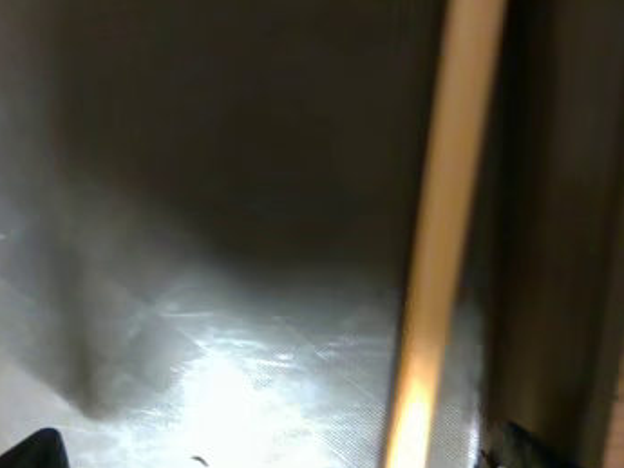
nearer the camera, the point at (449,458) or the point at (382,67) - the point at (382,67)
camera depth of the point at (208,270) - 98 mm
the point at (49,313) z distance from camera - 98 mm
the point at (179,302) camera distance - 99 mm
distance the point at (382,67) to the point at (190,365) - 59 mm
